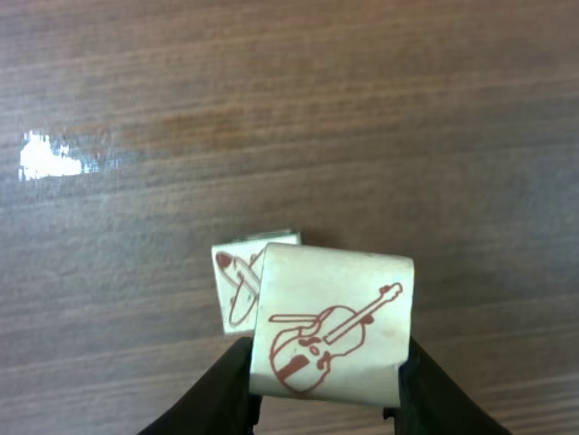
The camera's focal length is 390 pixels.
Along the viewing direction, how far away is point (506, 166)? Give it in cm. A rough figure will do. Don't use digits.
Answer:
Fifteen centimetres.
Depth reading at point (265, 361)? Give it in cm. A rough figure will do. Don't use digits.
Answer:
Eight centimetres.
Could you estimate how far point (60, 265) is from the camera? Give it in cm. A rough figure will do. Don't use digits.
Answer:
Seventeen centimetres.
